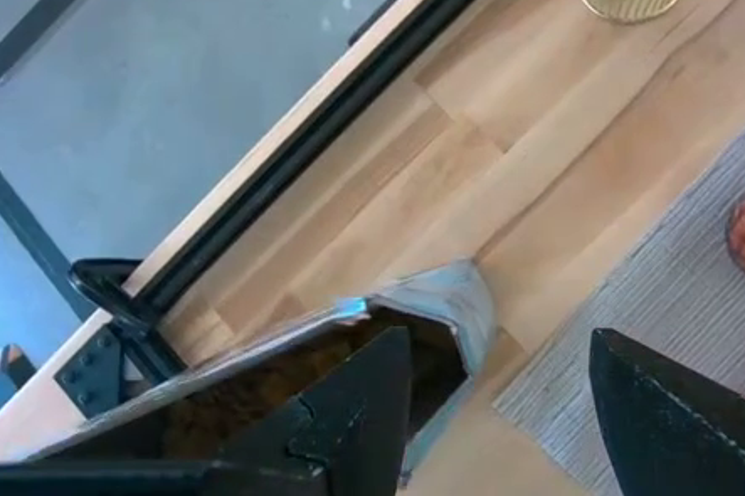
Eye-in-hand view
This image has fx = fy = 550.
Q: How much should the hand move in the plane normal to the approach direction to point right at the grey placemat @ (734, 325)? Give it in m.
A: The sideways and vertical offset from the gripper's axis to the grey placemat @ (734, 325) is 0.180 metres right and 0.115 metres down.
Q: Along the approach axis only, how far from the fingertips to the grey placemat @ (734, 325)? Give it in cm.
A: The axial distance from the jaws to the grey placemat @ (734, 325) is 23.5 centimetres.
